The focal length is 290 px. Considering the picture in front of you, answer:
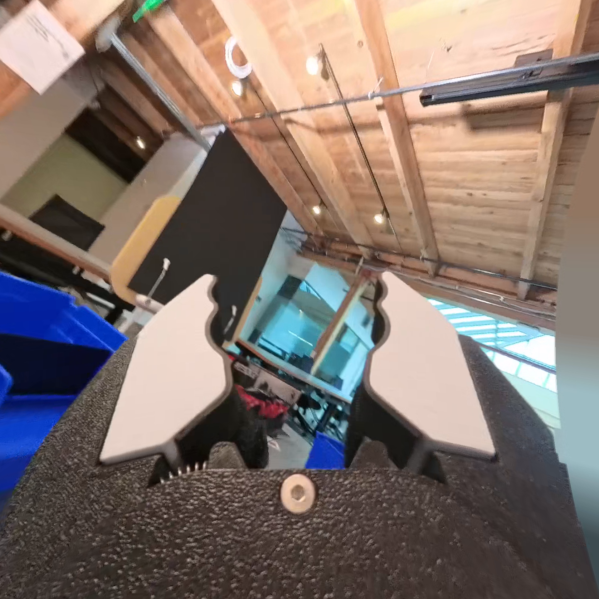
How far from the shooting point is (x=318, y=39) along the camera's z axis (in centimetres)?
261.8

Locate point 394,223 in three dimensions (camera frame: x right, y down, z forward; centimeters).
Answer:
(149.5, -119.8, 450.3)

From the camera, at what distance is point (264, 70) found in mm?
2935

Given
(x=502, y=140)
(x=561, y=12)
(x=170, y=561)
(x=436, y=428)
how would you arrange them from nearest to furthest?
1. (x=170, y=561)
2. (x=436, y=428)
3. (x=561, y=12)
4. (x=502, y=140)

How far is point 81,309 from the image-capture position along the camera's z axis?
0.467 metres

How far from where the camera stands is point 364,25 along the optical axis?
2107 mm

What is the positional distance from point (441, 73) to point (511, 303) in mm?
3143

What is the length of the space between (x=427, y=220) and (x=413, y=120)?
4.773ft

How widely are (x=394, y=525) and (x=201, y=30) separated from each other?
4642mm

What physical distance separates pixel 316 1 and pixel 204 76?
1944mm

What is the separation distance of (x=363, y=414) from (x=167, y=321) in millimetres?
68

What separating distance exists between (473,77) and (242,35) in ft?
7.091

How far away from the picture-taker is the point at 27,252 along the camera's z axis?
4.655 feet

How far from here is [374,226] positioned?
16.190 ft

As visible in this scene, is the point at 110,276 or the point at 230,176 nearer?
the point at 110,276

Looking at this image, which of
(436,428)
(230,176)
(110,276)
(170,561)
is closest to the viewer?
(170,561)

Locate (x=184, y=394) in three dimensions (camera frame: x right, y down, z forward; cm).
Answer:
(-2.9, 2.4, 7.2)

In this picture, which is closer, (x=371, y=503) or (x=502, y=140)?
(x=371, y=503)

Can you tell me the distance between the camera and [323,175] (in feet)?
13.032

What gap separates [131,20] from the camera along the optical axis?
3.555 meters

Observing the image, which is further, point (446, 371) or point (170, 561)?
point (446, 371)

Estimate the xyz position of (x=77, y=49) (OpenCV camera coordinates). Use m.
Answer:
(-1.496, -1.691, 1.902)

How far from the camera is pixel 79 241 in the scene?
2559 millimetres
